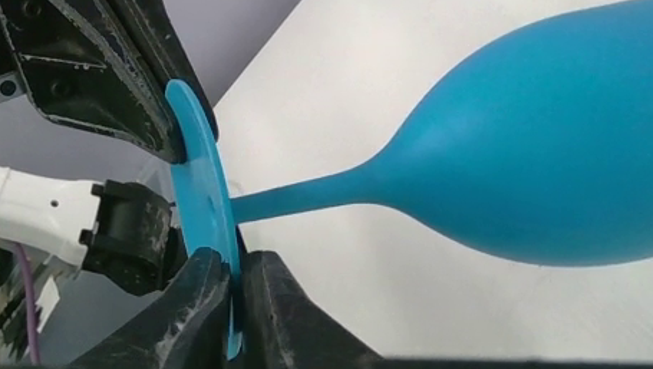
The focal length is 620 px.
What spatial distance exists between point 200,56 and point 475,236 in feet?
2.23

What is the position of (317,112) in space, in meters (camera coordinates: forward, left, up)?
(0.622, 0.010, 0.072)

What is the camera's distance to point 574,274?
0.38m

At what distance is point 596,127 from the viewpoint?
16.1 cm

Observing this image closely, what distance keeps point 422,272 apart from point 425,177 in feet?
0.96

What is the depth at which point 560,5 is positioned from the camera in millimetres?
467

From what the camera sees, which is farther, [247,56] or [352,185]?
[247,56]

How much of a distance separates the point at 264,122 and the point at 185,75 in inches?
19.98

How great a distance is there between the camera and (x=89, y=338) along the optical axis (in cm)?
76.7

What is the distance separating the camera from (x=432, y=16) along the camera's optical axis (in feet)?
1.84

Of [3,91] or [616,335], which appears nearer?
[3,91]

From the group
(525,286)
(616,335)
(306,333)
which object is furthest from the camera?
(525,286)

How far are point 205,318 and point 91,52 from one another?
13.7cm

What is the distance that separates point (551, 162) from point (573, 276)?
0.24 m

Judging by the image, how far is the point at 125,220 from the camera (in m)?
0.53

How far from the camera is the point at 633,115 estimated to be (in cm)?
16.1

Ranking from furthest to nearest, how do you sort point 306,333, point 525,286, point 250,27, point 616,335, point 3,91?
point 250,27, point 525,286, point 616,335, point 3,91, point 306,333

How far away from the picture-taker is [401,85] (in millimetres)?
553

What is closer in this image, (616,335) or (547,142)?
(547,142)

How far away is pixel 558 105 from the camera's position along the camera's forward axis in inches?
6.41

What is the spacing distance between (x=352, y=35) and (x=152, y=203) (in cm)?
26.4

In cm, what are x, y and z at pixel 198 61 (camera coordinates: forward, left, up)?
(80.2, 16.9, 16.3)

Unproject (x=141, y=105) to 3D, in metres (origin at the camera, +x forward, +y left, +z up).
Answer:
(0.178, 0.055, 0.023)
